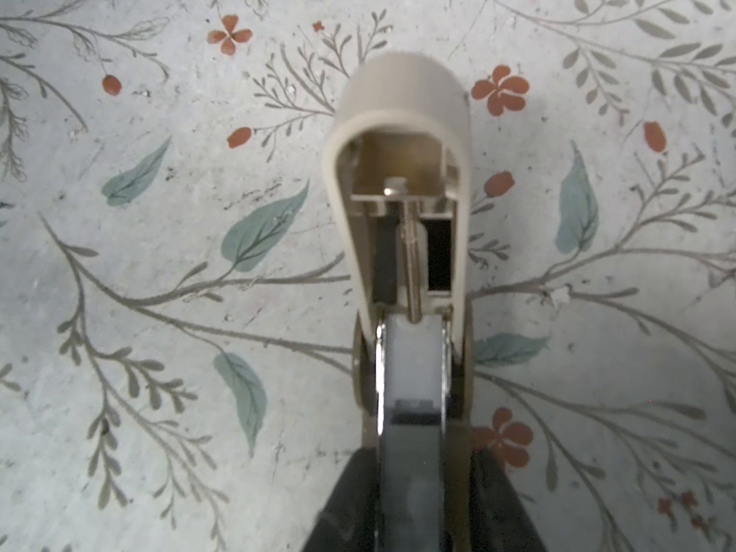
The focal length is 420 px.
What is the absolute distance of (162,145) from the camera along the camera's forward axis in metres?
0.144

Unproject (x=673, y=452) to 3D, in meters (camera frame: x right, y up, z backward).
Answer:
(0.079, -0.043, -0.105)

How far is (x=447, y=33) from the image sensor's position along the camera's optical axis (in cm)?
13.1

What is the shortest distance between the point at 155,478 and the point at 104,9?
146mm

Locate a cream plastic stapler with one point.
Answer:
[403,177]

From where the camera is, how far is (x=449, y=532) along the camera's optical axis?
0.305 feet

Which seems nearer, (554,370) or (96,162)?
(554,370)

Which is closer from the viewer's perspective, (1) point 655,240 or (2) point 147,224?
(1) point 655,240

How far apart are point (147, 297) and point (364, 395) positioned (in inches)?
3.08

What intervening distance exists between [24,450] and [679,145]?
8.13 inches

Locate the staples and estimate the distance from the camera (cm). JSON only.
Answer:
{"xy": [408, 478], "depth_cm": 9.0}

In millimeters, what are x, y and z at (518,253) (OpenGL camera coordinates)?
(44, 6, -119)

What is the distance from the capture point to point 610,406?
0.359 ft

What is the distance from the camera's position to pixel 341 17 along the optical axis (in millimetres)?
139

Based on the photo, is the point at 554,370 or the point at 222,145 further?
the point at 222,145

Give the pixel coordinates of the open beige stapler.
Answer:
[400, 98]

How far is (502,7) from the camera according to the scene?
0.129m

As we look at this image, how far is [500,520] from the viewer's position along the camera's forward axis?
72 mm

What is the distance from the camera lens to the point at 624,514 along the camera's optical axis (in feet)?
0.348

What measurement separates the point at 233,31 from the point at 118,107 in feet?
0.147
